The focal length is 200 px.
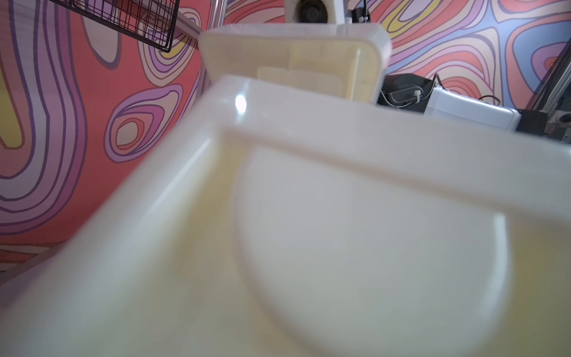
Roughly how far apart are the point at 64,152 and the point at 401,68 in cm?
83.2

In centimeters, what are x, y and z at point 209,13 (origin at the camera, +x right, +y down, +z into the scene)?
(-23.2, -47.1, 60.7)

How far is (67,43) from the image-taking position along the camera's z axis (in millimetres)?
323

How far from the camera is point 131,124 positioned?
1.582 feet

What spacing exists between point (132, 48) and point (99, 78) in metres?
0.10

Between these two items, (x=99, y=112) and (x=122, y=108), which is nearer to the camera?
(x=99, y=112)

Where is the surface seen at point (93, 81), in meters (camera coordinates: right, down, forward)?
(-0.356, -0.169, 0.373)

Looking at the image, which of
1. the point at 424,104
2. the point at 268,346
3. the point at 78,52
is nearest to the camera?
the point at 268,346

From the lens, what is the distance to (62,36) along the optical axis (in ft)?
1.03

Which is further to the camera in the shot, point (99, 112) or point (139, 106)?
point (139, 106)

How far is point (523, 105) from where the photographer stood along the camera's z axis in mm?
596

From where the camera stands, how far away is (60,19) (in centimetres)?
30.7

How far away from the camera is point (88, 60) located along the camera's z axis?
357 mm

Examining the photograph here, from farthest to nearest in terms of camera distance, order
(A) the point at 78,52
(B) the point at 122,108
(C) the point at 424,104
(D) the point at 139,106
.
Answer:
(D) the point at 139,106 > (B) the point at 122,108 > (A) the point at 78,52 > (C) the point at 424,104

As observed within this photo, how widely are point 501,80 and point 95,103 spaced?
3.401 ft

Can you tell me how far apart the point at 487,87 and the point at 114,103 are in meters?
0.99

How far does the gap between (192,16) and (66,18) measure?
12.38 inches

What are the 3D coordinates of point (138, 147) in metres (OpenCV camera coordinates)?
(-0.380, -0.076, 0.525)

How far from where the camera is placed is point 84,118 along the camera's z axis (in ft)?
1.24

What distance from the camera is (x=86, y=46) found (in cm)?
34.9

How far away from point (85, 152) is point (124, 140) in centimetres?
8.7

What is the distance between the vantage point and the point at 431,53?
0.59m
